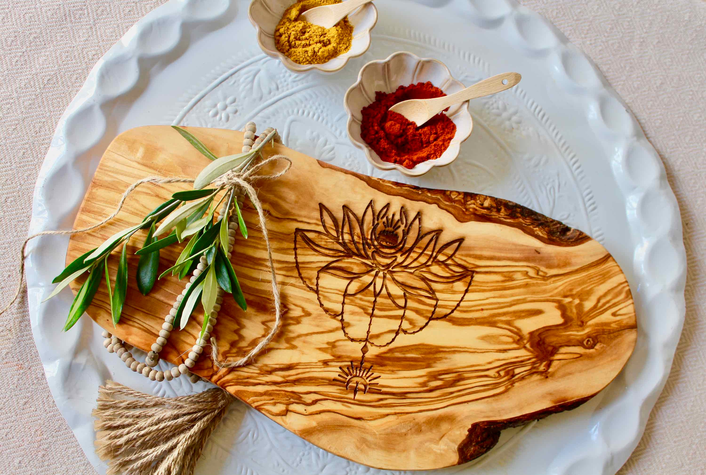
Q: The olive wood cutting board near (380, 303) to the wooden spoon near (441, 104), how far?
A: 14.2 centimeters
Q: Length of the straight line joining the spot at (313, 147) and the spot at (70, 166)?
A: 17.1 centimeters
Q: what is distance of the spot at (313, 147) to the camera
A: 38.2 centimeters
Q: Let me know the depth of the olive wood cutting board.
A: 33.6 centimeters
Q: Give the depth of the white scalloped bowl near (390, 82) relative to the camera.
A: 37.5 centimeters
Q: The wooden spoon near (441, 104) is less than 20 centimeters from camera, true? Write 1 for yes and 0 for no.
A: 0
